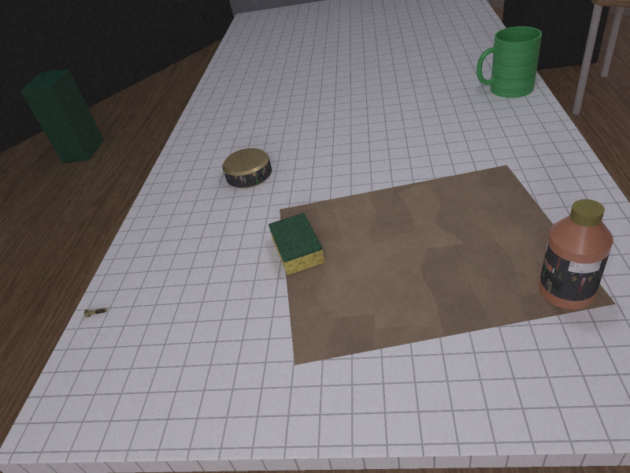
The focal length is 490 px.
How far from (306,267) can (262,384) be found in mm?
183

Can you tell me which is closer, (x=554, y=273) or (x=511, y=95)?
(x=554, y=273)

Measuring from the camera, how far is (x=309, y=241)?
2.229 feet

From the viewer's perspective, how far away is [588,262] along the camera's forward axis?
0.515 metres

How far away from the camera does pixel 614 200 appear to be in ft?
2.271

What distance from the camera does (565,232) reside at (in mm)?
520

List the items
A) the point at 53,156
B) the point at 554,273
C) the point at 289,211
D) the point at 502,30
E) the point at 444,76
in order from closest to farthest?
the point at 554,273 → the point at 289,211 → the point at 502,30 → the point at 444,76 → the point at 53,156

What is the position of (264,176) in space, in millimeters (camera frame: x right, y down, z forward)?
(-88, -106, 859)

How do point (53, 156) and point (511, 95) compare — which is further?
point (53, 156)

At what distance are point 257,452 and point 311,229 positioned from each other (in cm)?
31.0

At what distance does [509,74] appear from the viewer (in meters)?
0.928

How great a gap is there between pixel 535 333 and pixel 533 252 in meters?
0.134

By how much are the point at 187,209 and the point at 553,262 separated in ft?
1.881

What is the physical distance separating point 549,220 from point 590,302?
155 millimetres

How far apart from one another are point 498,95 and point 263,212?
53.6cm

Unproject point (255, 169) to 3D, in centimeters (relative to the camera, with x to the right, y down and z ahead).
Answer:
(-10.2, -11.5, 84.1)

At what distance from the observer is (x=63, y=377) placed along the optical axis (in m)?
0.607

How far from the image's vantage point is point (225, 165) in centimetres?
86.3

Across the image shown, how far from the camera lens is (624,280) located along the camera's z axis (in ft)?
1.921

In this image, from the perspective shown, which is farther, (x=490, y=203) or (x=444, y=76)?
(x=444, y=76)

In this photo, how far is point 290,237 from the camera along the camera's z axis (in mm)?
692

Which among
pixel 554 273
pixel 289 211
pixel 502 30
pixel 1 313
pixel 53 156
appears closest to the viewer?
pixel 554 273

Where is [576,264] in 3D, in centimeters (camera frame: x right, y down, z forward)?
(27.9, 3.0, 52.2)
